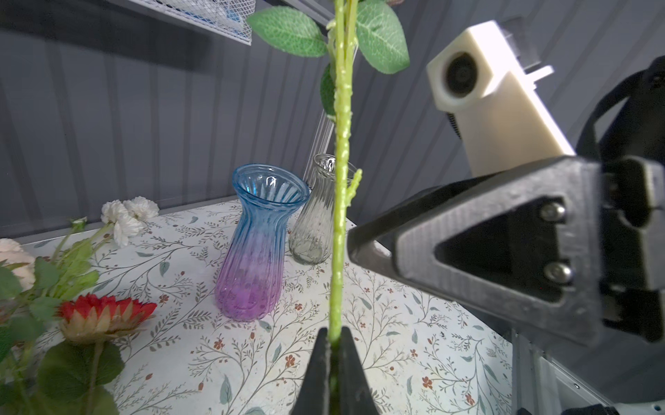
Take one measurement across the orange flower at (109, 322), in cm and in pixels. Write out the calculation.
Physical span ≈ 4.8 cm
Edge pixels: (104, 296), (112, 338)
Span in the image = sqrt((112 - 104)^2 + (338 - 296)^2) = 43 px
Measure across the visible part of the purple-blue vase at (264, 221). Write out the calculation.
Physical span ≈ 22.6 cm
Edge pixels: (249, 320), (273, 166)
Span in the image = sqrt((273 - 249)^2 + (320 - 166)^2) = 156 px
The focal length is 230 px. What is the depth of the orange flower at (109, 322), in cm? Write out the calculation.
Depth = focal length * physical span / span in the image = 230 * 4.8 / 43 = 25.7 cm
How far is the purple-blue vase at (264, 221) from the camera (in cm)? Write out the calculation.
Depth = focal length * physical span / span in the image = 230 * 22.6 / 156 = 33.3 cm
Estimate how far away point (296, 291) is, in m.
0.456
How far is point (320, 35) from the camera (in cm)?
10.5
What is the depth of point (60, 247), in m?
0.370
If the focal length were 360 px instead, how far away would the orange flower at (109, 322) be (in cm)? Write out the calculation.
Depth = focal length * physical span / span in the image = 360 * 4.8 / 43 = 40.2 cm
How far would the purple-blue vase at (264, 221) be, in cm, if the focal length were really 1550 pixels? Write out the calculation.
Depth = focal length * physical span / span in the image = 1550 * 22.6 / 156 = 224.6 cm
